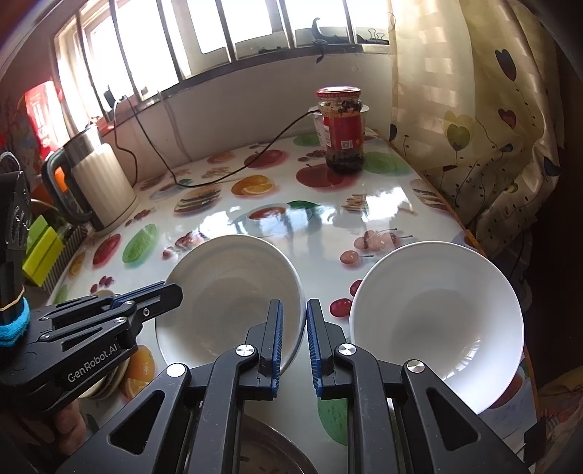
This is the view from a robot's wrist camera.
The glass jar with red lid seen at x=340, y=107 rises 13.2 centimetres from the tabletop.
